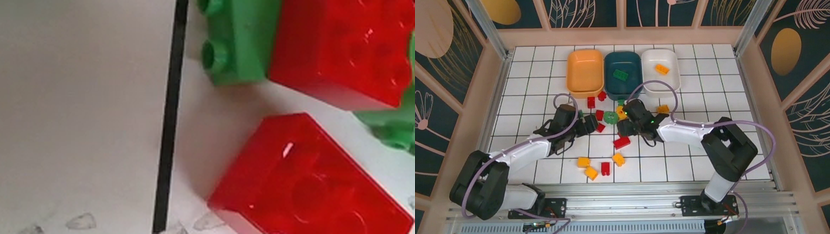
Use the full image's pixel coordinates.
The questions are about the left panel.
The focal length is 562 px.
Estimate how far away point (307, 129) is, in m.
0.146
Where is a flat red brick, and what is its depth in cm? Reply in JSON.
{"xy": [313, 212], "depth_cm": 14.5}
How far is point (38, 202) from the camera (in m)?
0.136
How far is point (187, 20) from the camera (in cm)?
16.0
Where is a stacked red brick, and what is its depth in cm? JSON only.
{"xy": [344, 17], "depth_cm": 14.2}
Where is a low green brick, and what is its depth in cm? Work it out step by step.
Pixel: (234, 19)
Edges: (206, 23), (276, 27)
Apparent size = √((276 - 206)² + (27 - 23)²) = 70 px
Real size ≈ 1.9 cm
Depth = focal length · real size / apparent size = 562 · 1.9 / 70 = 15.3 cm
